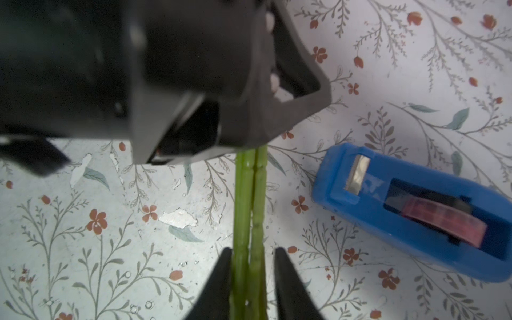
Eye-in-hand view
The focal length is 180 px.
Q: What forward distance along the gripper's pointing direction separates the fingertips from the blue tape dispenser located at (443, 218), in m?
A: 0.017m
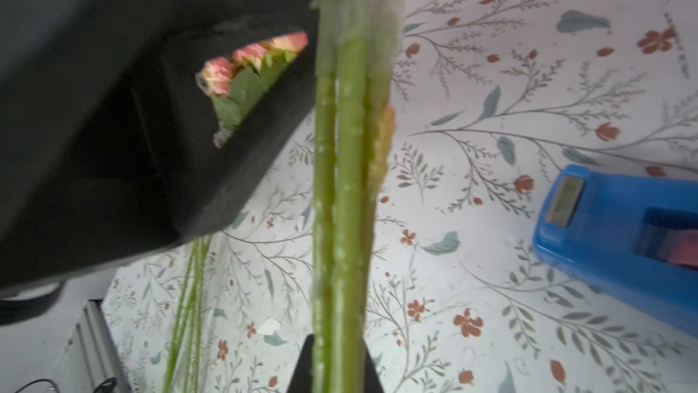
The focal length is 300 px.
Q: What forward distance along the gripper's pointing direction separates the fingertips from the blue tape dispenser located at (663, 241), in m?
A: 0.040m
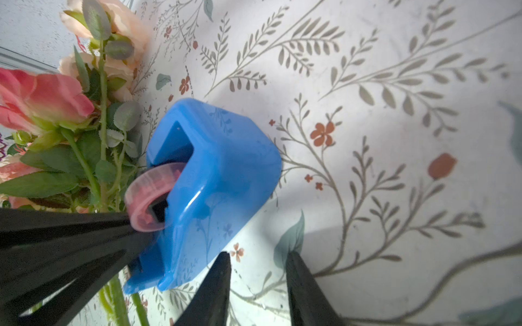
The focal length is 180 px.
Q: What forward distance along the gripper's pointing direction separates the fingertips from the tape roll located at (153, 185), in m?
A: 0.008m
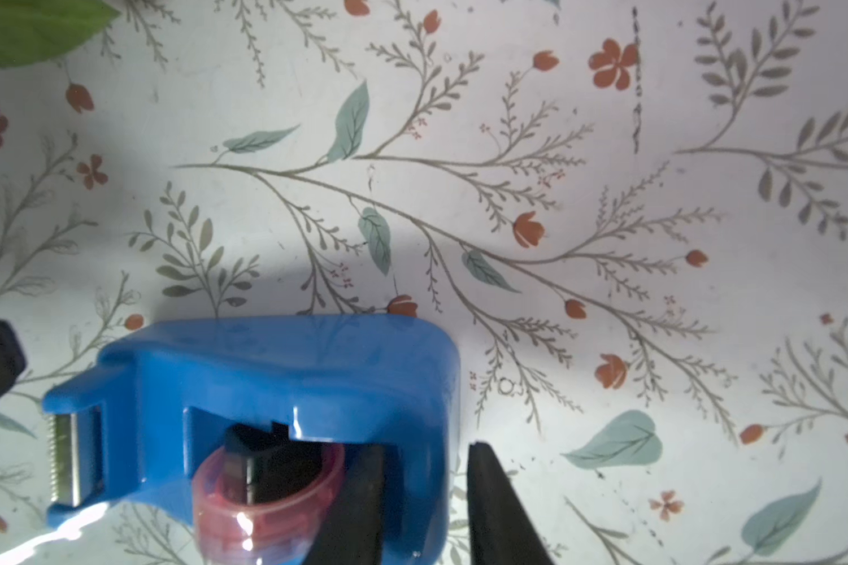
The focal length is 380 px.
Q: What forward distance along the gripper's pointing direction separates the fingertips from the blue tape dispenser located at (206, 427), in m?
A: 0.013m
